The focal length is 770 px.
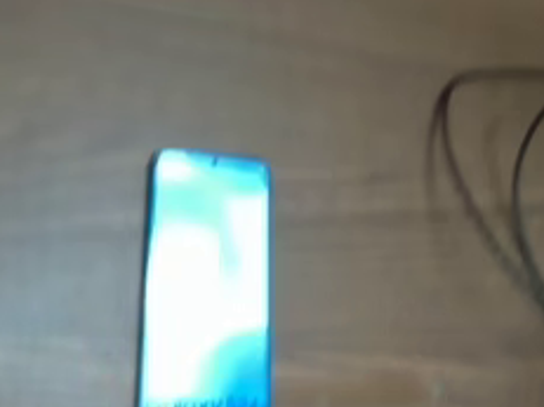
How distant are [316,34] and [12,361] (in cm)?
29.7

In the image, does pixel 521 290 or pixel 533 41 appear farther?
pixel 533 41

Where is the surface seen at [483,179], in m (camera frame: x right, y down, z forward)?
(0.154, -0.019, 0.570)

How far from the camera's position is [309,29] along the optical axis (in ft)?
1.759

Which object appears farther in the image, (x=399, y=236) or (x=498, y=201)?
(x=498, y=201)

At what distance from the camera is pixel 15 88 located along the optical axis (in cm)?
43.0

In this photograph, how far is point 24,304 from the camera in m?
0.404

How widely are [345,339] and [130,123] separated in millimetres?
186

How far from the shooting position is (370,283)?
1.650 feet

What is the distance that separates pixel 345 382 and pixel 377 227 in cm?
10.4

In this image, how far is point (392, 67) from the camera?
560 millimetres

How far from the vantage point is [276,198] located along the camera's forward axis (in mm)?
488

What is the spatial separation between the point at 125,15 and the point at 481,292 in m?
0.303

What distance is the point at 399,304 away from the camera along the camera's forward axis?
509 millimetres

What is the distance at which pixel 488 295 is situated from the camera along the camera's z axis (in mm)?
544

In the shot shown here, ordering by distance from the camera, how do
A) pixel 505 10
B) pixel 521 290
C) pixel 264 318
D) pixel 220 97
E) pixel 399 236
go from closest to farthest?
pixel 264 318 → pixel 220 97 → pixel 399 236 → pixel 521 290 → pixel 505 10

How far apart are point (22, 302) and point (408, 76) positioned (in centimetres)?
31.8

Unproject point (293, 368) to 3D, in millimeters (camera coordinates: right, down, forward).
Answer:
(12, 95, 464)

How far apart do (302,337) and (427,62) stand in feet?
0.772

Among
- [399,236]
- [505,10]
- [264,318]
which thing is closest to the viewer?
[264,318]

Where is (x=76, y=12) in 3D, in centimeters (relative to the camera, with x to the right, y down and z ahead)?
(-12.1, -11.8, 45.9)

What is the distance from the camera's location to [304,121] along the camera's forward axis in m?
0.514

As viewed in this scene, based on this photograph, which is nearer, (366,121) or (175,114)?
(175,114)
